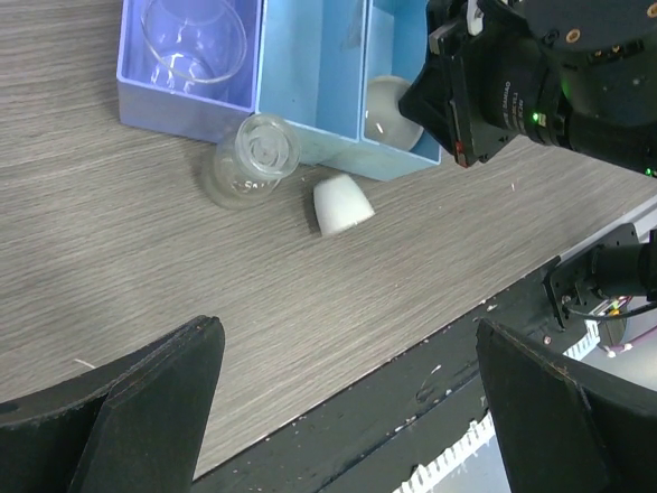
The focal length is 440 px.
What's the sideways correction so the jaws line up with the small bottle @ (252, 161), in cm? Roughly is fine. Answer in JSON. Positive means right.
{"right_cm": -6}
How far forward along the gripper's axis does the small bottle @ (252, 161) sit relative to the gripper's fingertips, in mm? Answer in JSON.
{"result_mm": 125}
